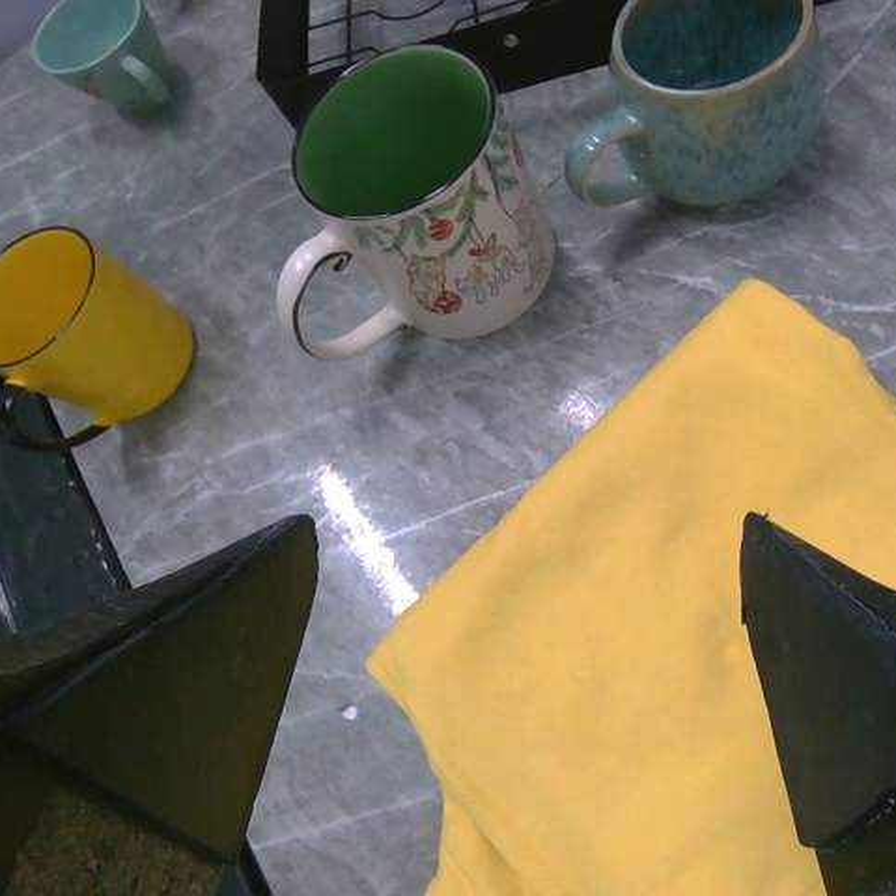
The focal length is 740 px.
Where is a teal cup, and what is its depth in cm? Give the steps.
Pixel: (98, 45)
Edges: (34, 56), (165, 56)
Size in pixels = 165 - 34 = 131 px
Physical size ≈ 9.4 cm
Distance from the camera = focal length · physical size / size in pixels = 740 · 9.4 / 131 = 53.1 cm
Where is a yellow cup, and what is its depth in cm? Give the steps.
Pixel: (94, 353)
Edges: (28, 234), (119, 422)
Size in pixels = √((119 - 28)² + (422 - 234)²) = 209 px
Physical size ≈ 11.5 cm
Distance from the camera = focal length · physical size / size in pixels = 740 · 11.5 / 209 = 40.7 cm
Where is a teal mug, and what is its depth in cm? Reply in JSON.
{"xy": [715, 116], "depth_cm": 33.2}
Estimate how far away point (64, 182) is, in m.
0.559
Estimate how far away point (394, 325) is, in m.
0.404
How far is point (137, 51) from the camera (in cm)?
50.7
